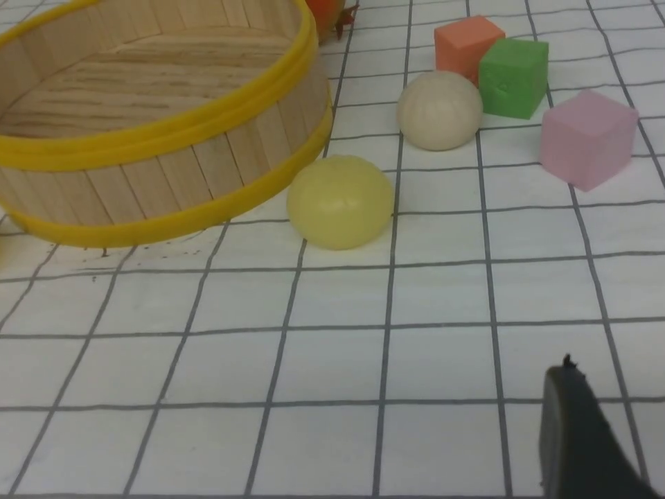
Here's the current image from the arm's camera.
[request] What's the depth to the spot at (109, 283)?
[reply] 34.6 centimetres.
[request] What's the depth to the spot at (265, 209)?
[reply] 36.5 centimetres.
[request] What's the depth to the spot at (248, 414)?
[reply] 26.6 centimetres.
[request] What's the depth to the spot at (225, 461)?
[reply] 25.3 centimetres.
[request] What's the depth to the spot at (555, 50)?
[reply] 44.0 centimetres.
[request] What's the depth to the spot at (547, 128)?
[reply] 33.5 centimetres.
